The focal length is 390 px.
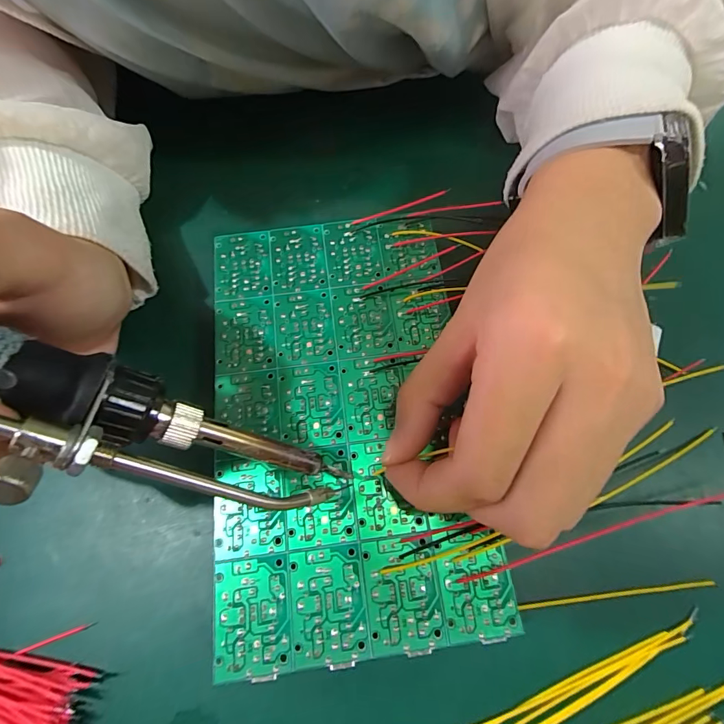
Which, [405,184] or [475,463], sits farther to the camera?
[405,184]

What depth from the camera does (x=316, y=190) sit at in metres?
0.215

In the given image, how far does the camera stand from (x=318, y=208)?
21.0 centimetres

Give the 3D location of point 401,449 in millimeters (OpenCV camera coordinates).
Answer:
(13, 30, 133)

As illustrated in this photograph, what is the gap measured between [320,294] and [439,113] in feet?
0.467

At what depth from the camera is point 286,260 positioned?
0.600ft

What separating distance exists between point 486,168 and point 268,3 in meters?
0.127

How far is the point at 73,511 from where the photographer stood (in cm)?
16.0

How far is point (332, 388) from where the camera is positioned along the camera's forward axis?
16.2 centimetres

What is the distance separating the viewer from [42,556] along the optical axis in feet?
0.505

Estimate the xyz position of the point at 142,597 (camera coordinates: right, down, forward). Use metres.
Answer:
(-0.083, 0.089, 0.149)

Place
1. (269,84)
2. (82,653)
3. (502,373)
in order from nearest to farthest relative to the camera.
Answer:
(502,373)
(82,653)
(269,84)

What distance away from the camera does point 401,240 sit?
0.185 m

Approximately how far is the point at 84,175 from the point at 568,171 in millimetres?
194

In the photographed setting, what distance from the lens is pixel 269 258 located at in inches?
7.23

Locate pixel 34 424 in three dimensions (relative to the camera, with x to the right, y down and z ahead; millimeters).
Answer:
(-66, 13, 80)

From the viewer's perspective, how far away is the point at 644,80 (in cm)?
14.4

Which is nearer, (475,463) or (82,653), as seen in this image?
(475,463)

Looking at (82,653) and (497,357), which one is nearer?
(497,357)

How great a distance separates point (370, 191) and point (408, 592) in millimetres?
191

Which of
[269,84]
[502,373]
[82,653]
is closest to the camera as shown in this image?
[502,373]

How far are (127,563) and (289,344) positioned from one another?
106 millimetres

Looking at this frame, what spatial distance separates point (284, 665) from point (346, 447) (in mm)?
73
